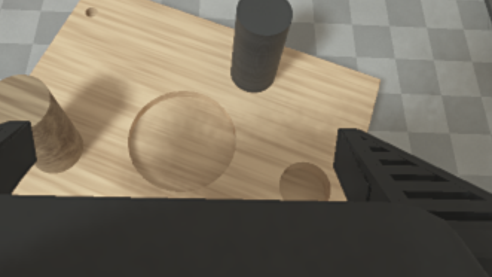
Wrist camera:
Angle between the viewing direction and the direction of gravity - 22 degrees
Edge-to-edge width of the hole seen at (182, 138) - 47 mm
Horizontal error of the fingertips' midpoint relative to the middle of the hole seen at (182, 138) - 30 mm
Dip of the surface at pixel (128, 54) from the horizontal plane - 0 degrees
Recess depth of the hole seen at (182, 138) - 6 mm
